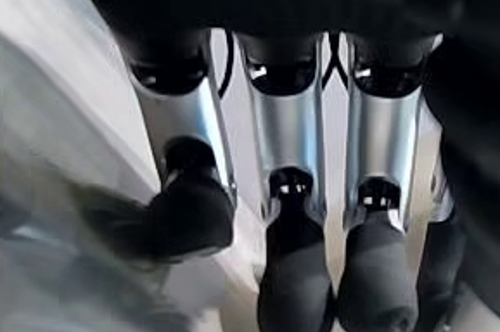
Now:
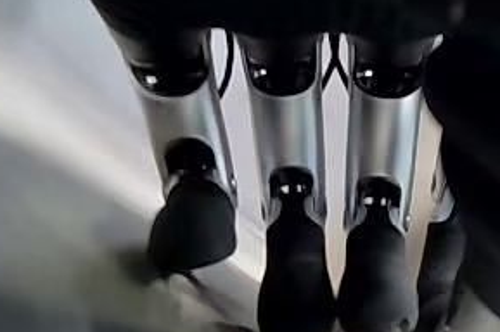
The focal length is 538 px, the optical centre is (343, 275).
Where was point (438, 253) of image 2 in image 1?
on the gripper
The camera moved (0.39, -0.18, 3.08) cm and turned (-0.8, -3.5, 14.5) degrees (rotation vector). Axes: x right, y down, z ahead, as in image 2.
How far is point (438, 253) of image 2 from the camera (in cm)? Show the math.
Same point in image 1: it moves with the camera, so can't triangulate
Depth ≈ 12.9 cm
